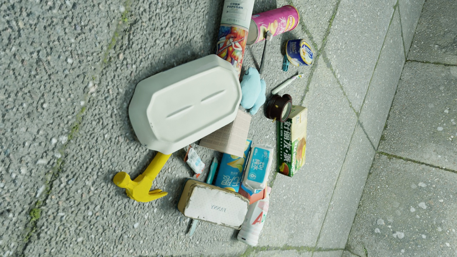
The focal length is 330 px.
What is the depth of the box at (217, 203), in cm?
80.4
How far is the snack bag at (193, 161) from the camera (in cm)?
78.6
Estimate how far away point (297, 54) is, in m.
1.04
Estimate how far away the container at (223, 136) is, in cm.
81.7
